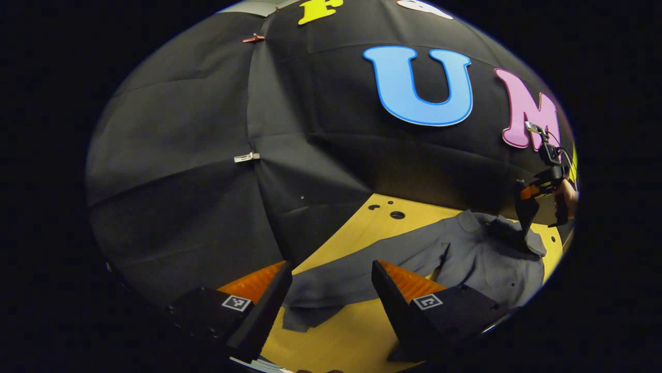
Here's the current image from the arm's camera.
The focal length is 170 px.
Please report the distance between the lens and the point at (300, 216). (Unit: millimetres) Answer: 684 millimetres.
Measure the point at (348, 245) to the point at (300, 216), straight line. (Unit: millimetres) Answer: 314 millimetres.
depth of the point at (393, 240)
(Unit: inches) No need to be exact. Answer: 16 inches.
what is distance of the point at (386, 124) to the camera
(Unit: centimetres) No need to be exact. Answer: 46 centimetres.
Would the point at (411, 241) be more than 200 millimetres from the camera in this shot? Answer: Yes.
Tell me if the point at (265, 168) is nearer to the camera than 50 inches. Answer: Yes.
